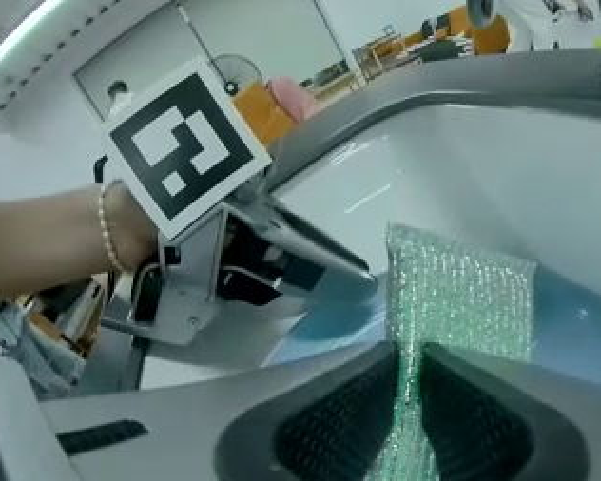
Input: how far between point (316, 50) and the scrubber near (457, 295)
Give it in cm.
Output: 447.3 cm
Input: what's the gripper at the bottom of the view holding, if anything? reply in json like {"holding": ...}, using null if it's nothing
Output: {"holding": "a sparkly green scrubbing pad"}
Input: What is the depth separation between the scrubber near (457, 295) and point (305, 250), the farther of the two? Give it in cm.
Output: 7.0 cm
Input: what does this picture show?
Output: a close-up from a gripper's camera of dark jaws pinching a glittery green pad over a white basin, while someone wearing a beaded bracelet holds another gripper with a black and white marker on it.
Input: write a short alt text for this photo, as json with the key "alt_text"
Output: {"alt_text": "wrist view of a gripper with a shiny green pad over a white basin, with a hand and a second gripper carrying a square marker on the left"}
